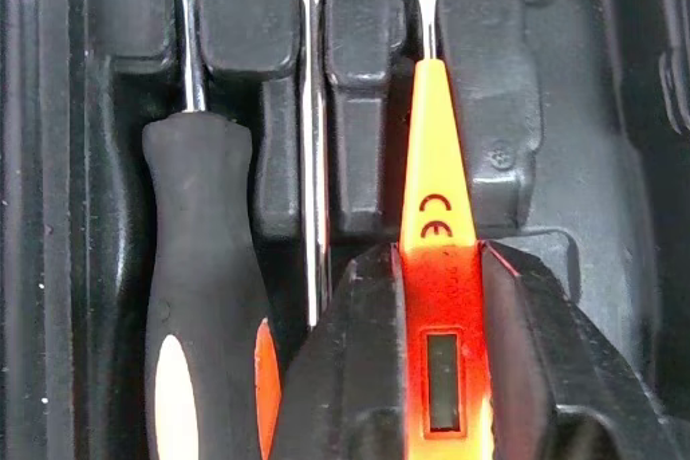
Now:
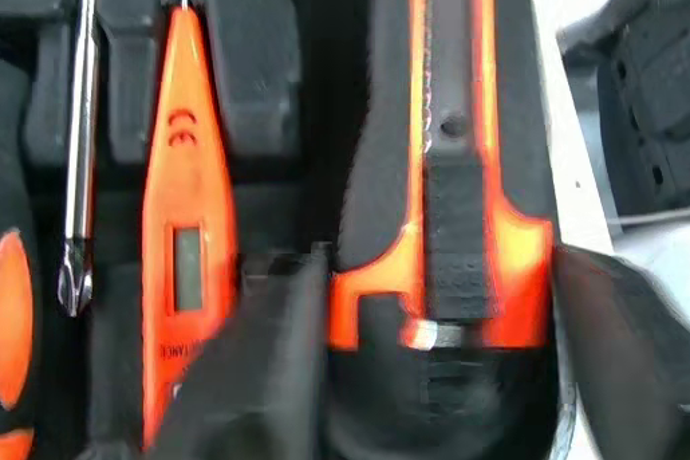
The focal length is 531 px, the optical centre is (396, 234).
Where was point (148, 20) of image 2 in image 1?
[382, 75]
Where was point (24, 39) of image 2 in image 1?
[245, 90]
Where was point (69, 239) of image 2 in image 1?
[311, 324]
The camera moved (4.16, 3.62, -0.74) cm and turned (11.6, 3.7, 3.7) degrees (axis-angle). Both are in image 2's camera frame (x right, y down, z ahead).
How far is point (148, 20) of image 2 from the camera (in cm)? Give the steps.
In image 1: (382, 75)
Lens distortion: small
With the camera's turn undone = (382, 75) rotated by (-11.6, -3.7, -3.7) degrees = (342, 189)
Parallax in x = 342 − 148 = 194 px
Pixels from centre = 342 − 396 = -54 px
Depth = (focal length × move right − pixels from centre × move ahead) ÷ parallax = (531 × 4.16 − (-54) × (-0.74)) ÷ 194 = (2208.96 − 39.96) ÷ 194 = 2169 ÷ 194 = 11.2 cm
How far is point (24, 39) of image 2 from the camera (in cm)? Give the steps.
In image 1: (245, 90)
Lens distortion: small
With the camera's turn undone = (245, 90) rotated by (-11.6, -3.7, -3.7) degrees = (207, 210)
Parallax in x = 207 − 24 = 183 px
Pixels from centre = 207 − 396 = -189 px
Depth = (focal length × move right − pixels from centre × move ahead) ÷ parallax = (531 × 4.16 − (-189) × (-0.74)) ÷ 183 = (2208.96 − 139.86) ÷ 183 = 2069.1 ÷ 183 = 11.3 cm
